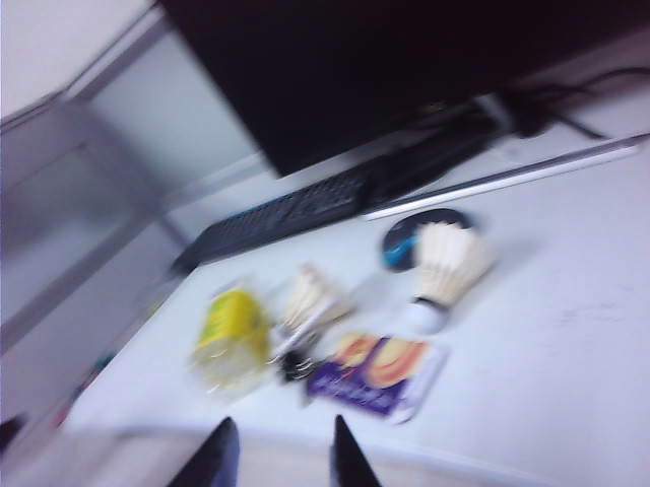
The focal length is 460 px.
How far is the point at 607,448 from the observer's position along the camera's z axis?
22.8 centimetres

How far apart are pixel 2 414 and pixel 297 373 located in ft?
1.954

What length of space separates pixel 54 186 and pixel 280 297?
0.607 meters

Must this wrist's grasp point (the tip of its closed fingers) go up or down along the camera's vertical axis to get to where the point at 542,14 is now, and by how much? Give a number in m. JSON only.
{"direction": "up", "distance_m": 0.239}

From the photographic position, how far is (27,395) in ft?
2.440

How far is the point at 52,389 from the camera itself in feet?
2.542

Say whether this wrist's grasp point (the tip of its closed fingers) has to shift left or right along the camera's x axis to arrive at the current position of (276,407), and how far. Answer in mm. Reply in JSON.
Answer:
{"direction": "left", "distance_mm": 37}

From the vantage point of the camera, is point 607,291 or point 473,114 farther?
point 473,114

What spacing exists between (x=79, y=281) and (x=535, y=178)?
803 mm

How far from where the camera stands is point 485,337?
1.080 feet

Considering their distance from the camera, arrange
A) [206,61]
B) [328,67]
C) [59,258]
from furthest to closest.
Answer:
[59,258], [206,61], [328,67]

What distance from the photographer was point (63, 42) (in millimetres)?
836

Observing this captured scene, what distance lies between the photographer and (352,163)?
72.6 centimetres

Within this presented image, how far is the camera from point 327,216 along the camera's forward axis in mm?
634

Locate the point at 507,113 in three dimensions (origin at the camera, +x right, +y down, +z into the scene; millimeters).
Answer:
(204, -149, 537)

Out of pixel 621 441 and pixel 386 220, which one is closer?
pixel 621 441

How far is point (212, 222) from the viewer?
97.7 cm

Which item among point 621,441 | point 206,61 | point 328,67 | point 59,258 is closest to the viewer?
point 621,441

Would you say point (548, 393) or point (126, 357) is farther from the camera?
point (126, 357)

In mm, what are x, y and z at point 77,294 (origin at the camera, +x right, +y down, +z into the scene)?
(-470, 98, 863)

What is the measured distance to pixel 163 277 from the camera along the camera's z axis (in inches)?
39.51

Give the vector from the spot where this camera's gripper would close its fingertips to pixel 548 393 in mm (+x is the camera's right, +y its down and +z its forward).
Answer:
(135, 50, 173)

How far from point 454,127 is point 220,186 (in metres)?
0.484

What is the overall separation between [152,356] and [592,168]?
0.562 meters

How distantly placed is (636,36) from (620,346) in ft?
1.211

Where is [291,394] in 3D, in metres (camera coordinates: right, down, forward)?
(-0.033, 0.131, 0.398)

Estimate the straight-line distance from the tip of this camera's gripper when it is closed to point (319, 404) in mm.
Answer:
288
